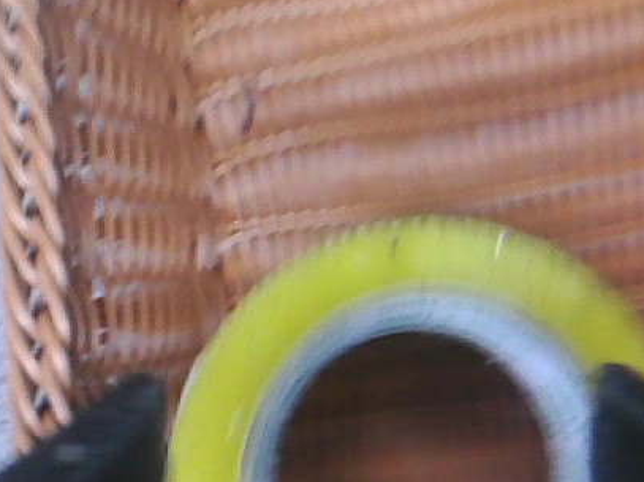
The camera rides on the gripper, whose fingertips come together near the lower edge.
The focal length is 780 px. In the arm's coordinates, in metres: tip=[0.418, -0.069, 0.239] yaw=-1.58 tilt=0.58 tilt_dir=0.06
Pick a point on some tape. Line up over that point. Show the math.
Tape: pixel (386, 264)
Where the gripper would land: (374, 440)
Gap right in the image ≈ 0.003 m
Gap up in the image ≈ 0.041 m
Image right, in the arm's axes = (cos(yaw), sin(yaw)) = (cos(-1.58), sin(-1.58)) = (-0.009, -1.000)
Image up, in the arm's axes = (-sin(yaw), cos(yaw)) = (1.000, -0.009)
Move = gap right · image right + gap up · image up = 0.003 · (-0.009, -1.000) + 0.041 · (1.000, -0.009) = (0.041, -0.003) m
New position = tip + move = (0.418, -0.069) + (0.041, -0.003) = (0.459, -0.072) m
Distance to move = √(0.041² + (-0.003)²) = 0.041 m
Lined up already (within 0.02 m)? 0.041 ≥ 0.02, so no
